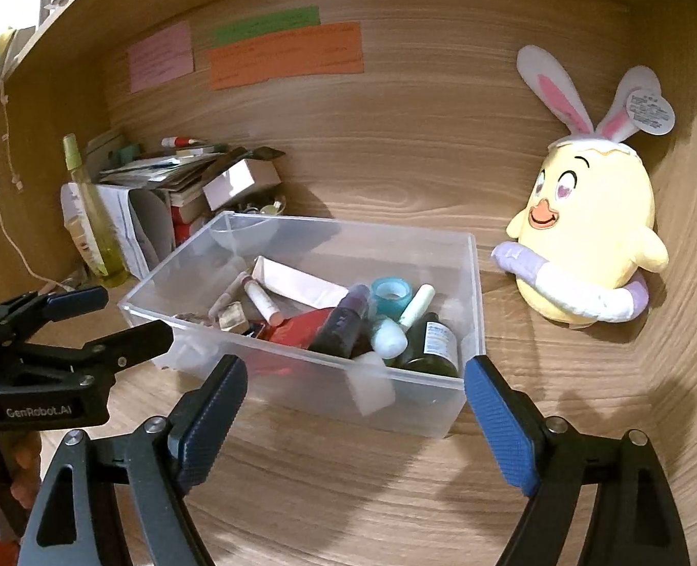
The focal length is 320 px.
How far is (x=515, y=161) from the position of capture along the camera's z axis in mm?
304

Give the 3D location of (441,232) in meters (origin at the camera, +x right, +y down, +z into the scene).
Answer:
(0.082, -0.044, 0.268)

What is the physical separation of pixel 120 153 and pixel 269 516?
548mm

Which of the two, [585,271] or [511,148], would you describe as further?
[511,148]

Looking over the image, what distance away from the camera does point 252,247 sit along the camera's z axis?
1.095 ft

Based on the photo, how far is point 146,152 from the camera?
423 millimetres

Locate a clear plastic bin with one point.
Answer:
(303, 239)

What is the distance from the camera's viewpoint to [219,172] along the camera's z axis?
0.33 m

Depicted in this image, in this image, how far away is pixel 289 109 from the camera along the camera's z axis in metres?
0.34

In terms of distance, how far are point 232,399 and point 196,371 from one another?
0.520ft

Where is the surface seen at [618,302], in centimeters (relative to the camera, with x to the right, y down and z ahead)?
(20.1, 1.6, 17.3)

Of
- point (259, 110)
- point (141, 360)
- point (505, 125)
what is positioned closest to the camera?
point (141, 360)

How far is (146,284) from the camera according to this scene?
223 millimetres

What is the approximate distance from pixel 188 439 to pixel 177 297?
8.89 inches

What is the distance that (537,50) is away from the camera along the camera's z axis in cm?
20.8

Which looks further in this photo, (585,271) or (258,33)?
(258,33)

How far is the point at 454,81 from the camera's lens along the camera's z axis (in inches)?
10.82

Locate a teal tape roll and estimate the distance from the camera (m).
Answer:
(389, 293), 0.304 m

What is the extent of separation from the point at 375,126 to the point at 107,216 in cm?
35.6
